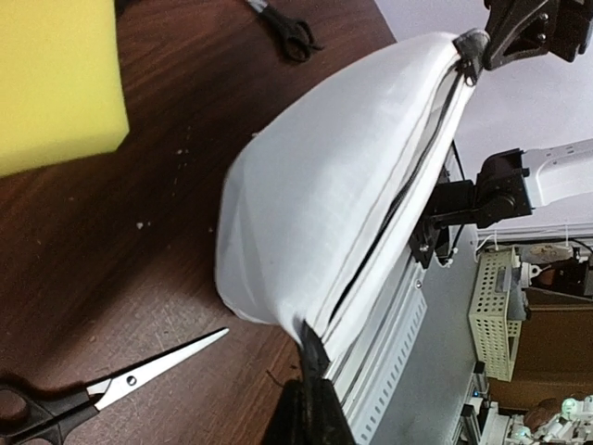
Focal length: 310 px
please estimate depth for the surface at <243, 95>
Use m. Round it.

Roughly 0.20 metres from the viewpoint.

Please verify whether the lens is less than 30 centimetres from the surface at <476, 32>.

Yes

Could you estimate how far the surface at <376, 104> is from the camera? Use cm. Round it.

The depth is 12 centimetres.

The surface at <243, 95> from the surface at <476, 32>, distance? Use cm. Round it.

The distance is about 17 centimetres.

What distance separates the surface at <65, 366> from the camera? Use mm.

Looks like 112 millimetres.

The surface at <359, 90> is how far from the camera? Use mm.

Roughly 129 millimetres.

